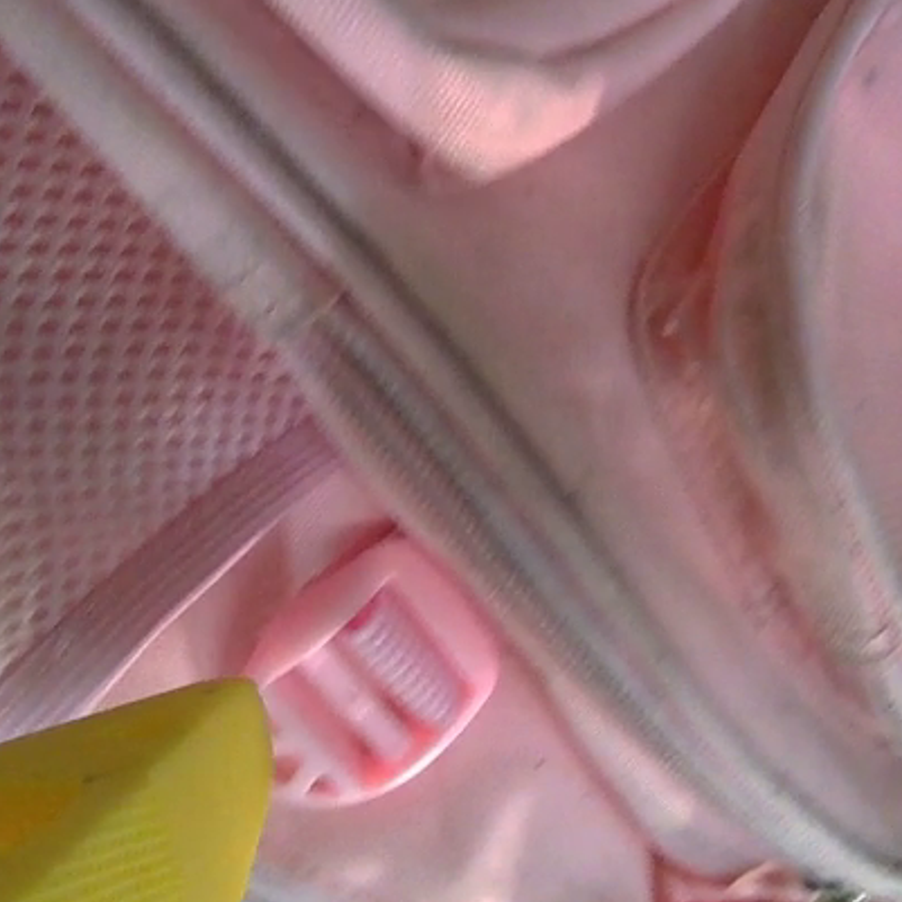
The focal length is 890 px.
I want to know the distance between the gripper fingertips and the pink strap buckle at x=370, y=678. 5.3 cm
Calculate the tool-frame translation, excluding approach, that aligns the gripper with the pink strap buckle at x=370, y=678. left 3.3 cm, down 2.5 cm
